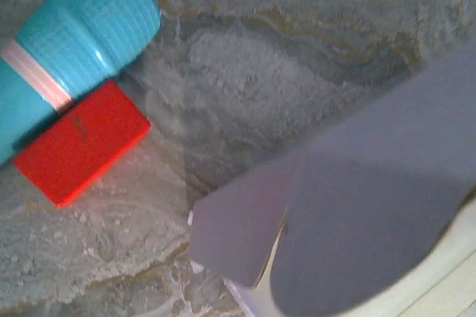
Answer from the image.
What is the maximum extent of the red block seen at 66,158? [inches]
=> around 2.3 inches
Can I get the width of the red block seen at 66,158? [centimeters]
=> around 3.1 centimeters
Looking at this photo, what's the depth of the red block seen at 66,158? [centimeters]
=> around 17.0 centimeters
